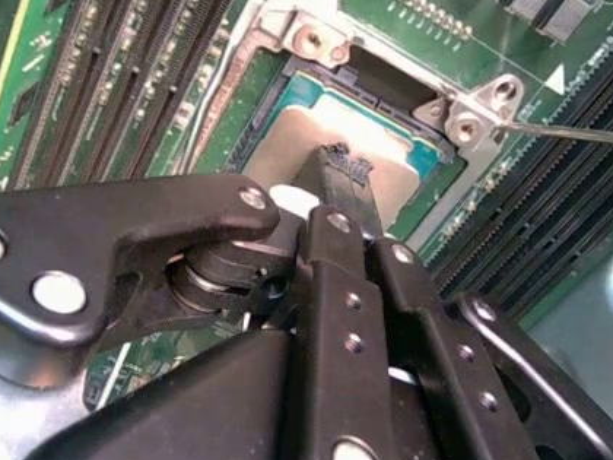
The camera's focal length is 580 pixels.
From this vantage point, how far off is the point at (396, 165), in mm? Maybe 153 millimeters.
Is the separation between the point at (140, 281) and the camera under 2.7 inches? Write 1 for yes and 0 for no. 0
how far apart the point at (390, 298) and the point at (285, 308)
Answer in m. It's about 0.022 meters.
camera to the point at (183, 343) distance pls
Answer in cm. It's about 20.0 centimeters away.
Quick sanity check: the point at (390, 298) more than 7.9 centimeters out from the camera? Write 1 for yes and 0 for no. 1
